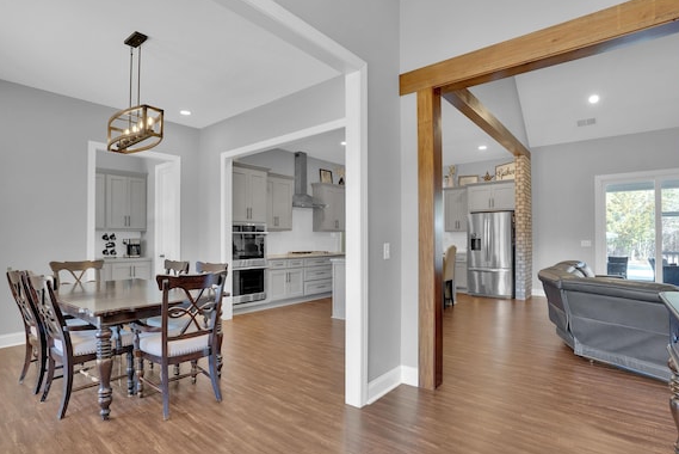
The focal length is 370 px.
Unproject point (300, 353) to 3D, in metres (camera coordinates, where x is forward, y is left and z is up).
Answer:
(3.75, 0.41, -1.30)

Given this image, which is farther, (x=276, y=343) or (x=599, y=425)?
(x=276, y=343)

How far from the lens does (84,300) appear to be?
2.63m

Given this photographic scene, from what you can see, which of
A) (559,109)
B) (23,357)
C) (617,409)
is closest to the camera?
(617,409)

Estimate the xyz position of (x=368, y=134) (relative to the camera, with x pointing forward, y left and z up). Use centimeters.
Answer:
(268, -20, 66)

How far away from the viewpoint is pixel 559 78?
5.93 m

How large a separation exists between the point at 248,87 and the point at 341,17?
2.17m

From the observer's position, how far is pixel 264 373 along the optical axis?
3.17 meters

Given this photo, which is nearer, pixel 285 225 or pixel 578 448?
pixel 578 448

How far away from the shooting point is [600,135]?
6.87 m

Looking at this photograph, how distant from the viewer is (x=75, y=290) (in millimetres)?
3175

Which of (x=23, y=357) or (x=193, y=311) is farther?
(x=23, y=357)

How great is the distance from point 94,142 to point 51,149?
1.57 feet

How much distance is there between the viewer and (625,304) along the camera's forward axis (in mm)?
3099

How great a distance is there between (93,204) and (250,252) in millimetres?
2188

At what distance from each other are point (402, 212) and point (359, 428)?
63.7 inches

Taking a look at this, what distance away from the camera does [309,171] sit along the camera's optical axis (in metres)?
7.69

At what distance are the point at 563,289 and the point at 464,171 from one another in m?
5.56

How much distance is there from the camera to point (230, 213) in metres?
5.43

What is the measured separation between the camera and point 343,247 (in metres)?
8.39

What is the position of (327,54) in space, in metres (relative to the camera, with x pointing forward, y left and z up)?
(2.41, 0.08, 1.11)

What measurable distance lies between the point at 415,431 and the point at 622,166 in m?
6.80

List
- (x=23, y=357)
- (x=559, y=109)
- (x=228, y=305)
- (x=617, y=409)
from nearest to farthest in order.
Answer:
(x=617, y=409), (x=23, y=357), (x=228, y=305), (x=559, y=109)
